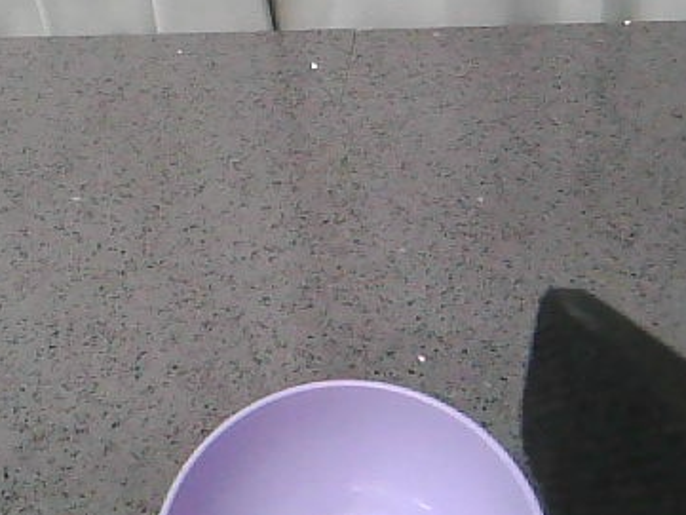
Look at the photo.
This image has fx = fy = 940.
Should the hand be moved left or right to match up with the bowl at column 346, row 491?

right

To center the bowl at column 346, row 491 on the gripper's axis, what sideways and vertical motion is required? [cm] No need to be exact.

5 cm right, 20 cm down

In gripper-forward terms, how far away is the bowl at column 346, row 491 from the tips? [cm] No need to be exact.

approximately 19 cm

